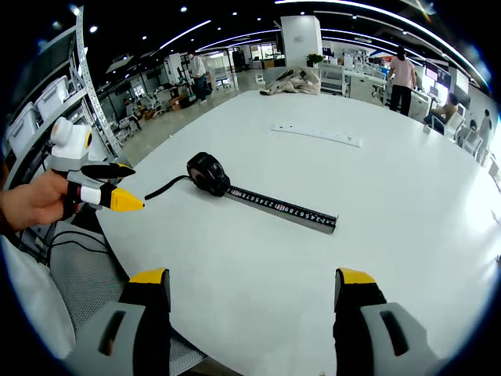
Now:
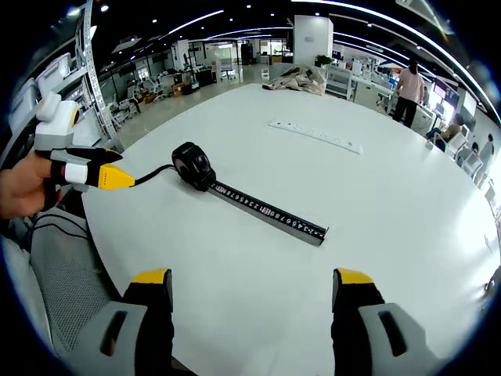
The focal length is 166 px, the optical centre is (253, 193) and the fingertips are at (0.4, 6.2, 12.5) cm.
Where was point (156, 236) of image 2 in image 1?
[179, 242]
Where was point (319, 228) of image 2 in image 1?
[330, 217]
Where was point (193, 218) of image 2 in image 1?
[213, 221]
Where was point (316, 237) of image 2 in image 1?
[328, 225]
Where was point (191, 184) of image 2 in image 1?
[207, 191]
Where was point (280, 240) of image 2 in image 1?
[294, 232]
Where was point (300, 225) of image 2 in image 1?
[313, 216]
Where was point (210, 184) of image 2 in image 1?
[225, 189]
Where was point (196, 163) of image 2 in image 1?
[212, 170]
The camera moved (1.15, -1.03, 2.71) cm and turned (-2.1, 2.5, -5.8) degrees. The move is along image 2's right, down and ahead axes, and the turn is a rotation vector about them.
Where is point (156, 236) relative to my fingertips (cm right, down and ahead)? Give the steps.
Match in image 1: (179, 242)
Lens distortion: too large to triangulate
Estimated depth ≈ 25.3 cm
Right of the camera ≈ -17.2 cm
Down from the camera ≈ 7.8 cm
From the fingertips = (right, down, depth) − fingertips = (-17.2, 7.8, 25.3) − (0.4, 6.2, 12.5) = (-17.6, 1.6, 12.8) cm
If I closed now, would that point be between the fingertips? no
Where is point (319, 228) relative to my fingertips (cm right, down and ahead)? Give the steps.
Match in image 1: (330, 217)
Lens distortion: small
Corrected for the turn = (330, 217) rotated by (2.1, -2.5, 5.8) degrees = (319, 218)
Disparity in y = 218 − 228 = -10 px
Pixels from centre = 218 − 193 = 25 px
Depth = (focal length × move down − pixels from centre × move ahead) / disparity = (166 × (-1.03) − 25 × 2.71) / (-10) = (-170.98 − 67.75) / (-10) = -238.73 / (-10) = 23.9 cm
Right of the camera ≈ 10.3 cm
Down from the camera ≈ 5.4 cm
From the fingertips = (right, down, depth) − fingertips = (10.3, 5.4, 23.9) − (0.4, 6.2, 12.5) = (9.9, -0.8, 11.4) cm
If I closed now, would that point be between the fingertips? no
